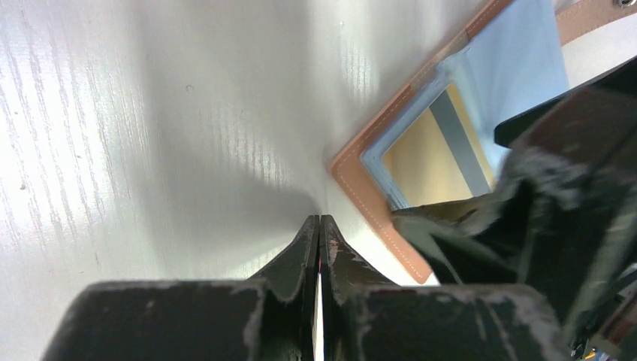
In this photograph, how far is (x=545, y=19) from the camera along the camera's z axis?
0.178m

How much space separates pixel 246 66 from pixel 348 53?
1.80 inches

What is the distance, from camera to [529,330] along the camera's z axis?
30 millimetres

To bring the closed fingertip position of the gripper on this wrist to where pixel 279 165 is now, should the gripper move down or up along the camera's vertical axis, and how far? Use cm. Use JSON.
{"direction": "up", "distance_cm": 2.6}

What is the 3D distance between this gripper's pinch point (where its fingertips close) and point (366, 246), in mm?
41

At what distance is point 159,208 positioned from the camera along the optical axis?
0.121 metres

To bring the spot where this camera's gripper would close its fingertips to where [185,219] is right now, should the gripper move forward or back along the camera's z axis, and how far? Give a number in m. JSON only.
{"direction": "back", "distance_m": 0.023}

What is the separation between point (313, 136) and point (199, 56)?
0.055 metres

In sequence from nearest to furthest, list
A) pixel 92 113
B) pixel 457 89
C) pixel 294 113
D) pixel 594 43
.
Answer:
pixel 92 113, pixel 294 113, pixel 457 89, pixel 594 43

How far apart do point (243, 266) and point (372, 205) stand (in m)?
0.071

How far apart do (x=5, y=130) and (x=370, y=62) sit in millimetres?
133

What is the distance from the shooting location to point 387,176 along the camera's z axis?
16.2cm

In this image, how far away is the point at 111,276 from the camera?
0.118m

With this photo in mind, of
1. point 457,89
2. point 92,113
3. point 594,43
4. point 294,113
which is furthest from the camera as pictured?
point 594,43

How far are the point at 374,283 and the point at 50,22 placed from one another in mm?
116

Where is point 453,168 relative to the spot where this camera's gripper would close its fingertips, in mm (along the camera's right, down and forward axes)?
(73, -26, 28)

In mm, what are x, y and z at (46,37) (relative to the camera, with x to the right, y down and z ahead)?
(-81, -42, 93)

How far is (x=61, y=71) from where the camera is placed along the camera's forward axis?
0.318 feet

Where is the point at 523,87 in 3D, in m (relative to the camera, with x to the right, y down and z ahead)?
(0.116, -0.054, 0.186)

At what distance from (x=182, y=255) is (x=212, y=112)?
5.8 centimetres

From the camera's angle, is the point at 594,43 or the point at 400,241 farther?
the point at 594,43

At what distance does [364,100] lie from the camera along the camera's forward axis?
0.152 meters

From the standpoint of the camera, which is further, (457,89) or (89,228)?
(457,89)

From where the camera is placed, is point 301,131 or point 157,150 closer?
point 157,150

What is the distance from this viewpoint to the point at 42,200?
103mm

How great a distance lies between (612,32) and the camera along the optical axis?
0.242m

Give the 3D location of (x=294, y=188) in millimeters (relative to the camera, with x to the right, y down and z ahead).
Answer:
(-13, 3, 146)
